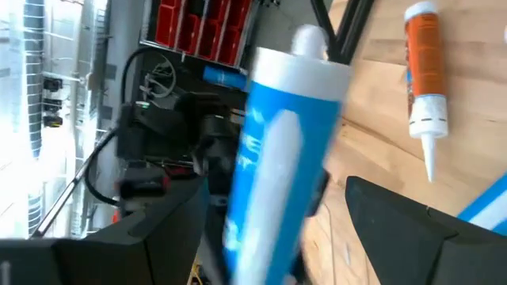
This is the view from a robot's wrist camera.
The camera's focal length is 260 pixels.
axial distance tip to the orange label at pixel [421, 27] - 33.9 centimeters
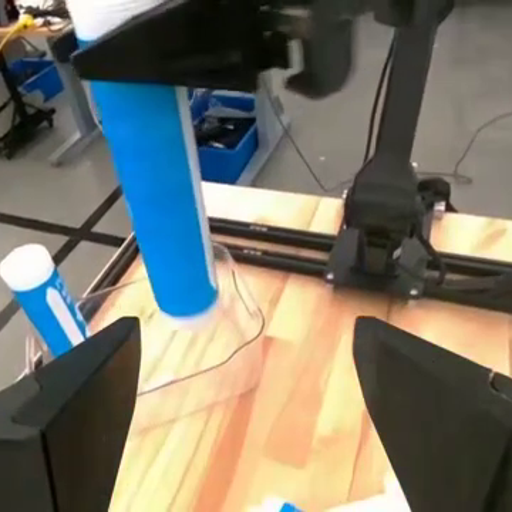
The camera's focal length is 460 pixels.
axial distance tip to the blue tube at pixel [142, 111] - 14.3 centimeters
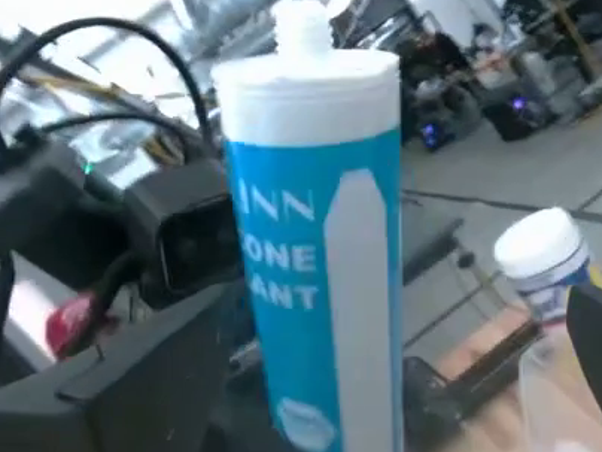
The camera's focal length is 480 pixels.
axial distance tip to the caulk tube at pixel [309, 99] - 1.0 centimeters
